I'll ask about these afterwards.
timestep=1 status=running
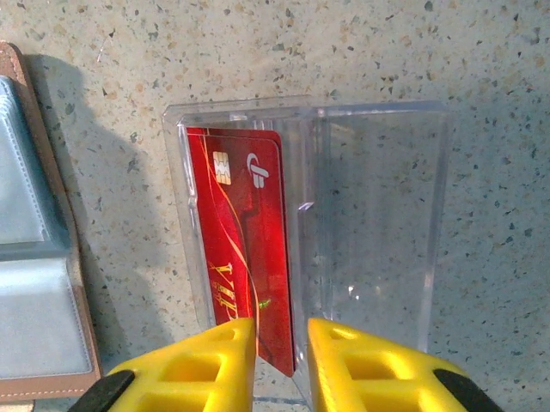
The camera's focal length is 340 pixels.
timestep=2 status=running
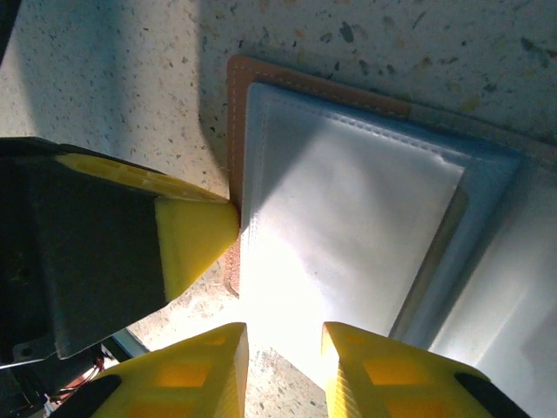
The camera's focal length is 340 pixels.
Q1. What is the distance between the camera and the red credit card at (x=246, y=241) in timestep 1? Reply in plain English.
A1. The distance from the camera to the red credit card at (x=246, y=241) in timestep 1 is 115mm.

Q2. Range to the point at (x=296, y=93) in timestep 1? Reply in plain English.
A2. The camera is separated from the point at (x=296, y=93) in timestep 1 by 133mm.

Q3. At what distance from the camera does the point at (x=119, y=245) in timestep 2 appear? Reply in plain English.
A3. The point at (x=119, y=245) in timestep 2 appears at a camera distance of 98mm.

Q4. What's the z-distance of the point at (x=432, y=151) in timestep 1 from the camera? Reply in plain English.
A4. The range from the camera to the point at (x=432, y=151) in timestep 1 is 141mm.

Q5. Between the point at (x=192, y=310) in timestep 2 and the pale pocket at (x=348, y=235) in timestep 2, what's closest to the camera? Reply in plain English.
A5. When the point at (x=192, y=310) in timestep 2 and the pale pocket at (x=348, y=235) in timestep 2 are compared by distance to the camera, the closer is the pale pocket at (x=348, y=235) in timestep 2.

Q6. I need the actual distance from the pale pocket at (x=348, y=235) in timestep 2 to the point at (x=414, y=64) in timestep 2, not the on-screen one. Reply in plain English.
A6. The point at (x=414, y=64) in timestep 2 lies at a distance from the pale pocket at (x=348, y=235) in timestep 2 of about 46mm.

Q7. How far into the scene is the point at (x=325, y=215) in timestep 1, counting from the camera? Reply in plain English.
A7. The depth of the point at (x=325, y=215) in timestep 1 is 150mm.

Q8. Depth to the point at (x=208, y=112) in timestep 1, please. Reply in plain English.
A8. In camera coordinates, the point at (x=208, y=112) in timestep 1 has a depth of 134mm.

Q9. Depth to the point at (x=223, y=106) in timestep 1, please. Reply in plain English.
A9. The point at (x=223, y=106) in timestep 1 has a depth from the camera of 133mm.

